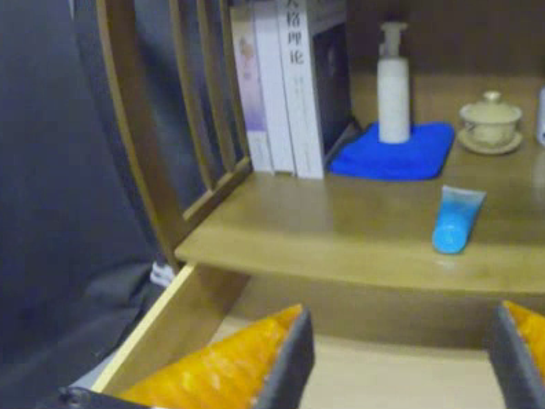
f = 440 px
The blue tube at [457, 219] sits 39.5 centimeters from the camera.
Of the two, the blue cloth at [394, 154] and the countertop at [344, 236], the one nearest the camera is the countertop.
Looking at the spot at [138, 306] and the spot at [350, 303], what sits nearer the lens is the spot at [350, 303].
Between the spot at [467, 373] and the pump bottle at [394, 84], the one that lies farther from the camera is the pump bottle at [394, 84].
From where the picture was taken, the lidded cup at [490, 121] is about 49.0 centimeters away.
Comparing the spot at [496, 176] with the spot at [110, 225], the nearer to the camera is the spot at [496, 176].
